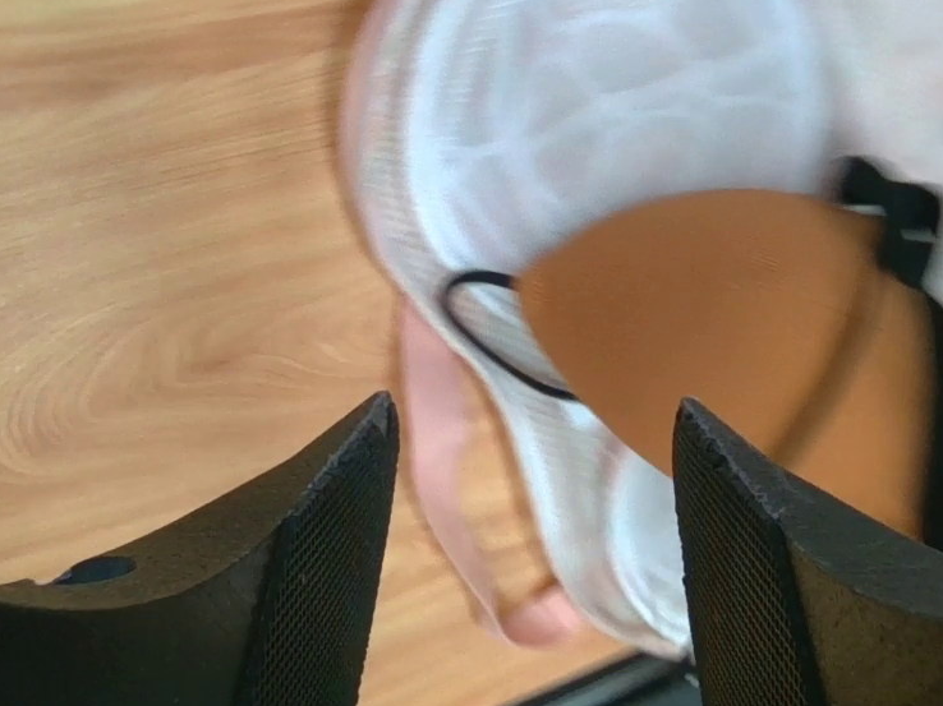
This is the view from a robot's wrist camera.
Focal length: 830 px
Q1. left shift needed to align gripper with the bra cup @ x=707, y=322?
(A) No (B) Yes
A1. A

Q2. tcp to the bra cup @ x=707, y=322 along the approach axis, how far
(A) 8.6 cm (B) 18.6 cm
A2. A

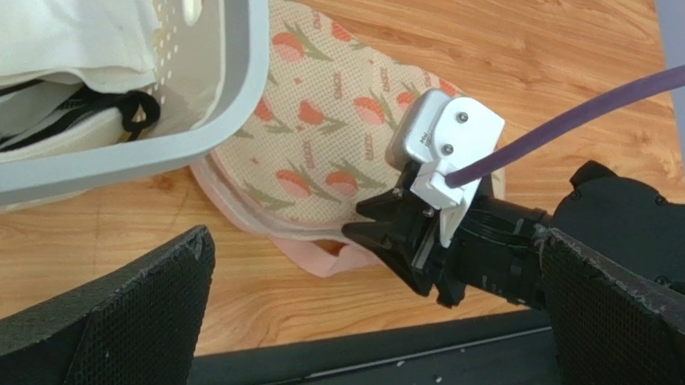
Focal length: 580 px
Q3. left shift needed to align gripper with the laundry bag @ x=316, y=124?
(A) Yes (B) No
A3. A

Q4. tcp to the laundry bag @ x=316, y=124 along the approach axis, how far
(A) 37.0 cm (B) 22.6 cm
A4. B

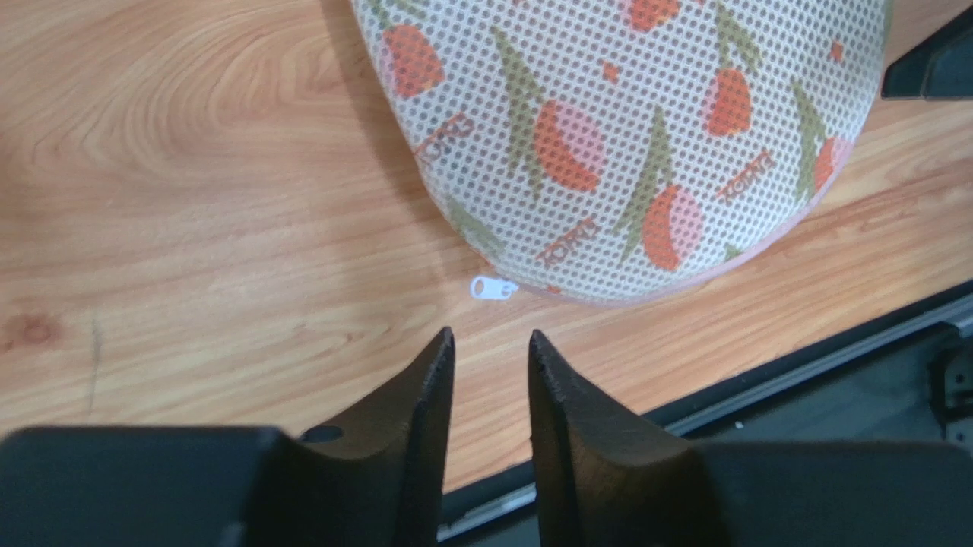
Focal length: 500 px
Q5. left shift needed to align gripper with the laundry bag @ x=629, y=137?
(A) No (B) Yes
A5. A

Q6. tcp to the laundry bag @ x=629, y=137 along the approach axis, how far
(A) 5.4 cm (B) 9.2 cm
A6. A

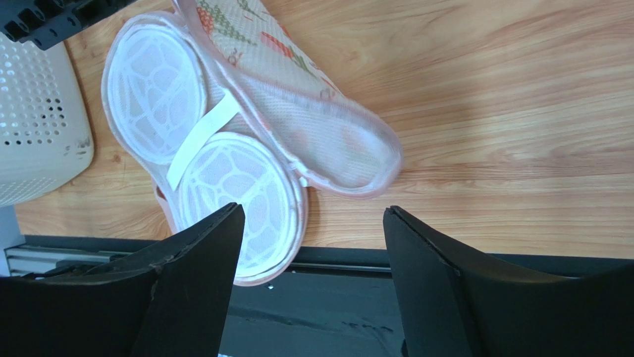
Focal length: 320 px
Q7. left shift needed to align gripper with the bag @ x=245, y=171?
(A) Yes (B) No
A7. A

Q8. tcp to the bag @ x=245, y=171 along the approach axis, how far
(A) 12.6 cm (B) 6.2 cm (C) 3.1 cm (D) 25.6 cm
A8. A

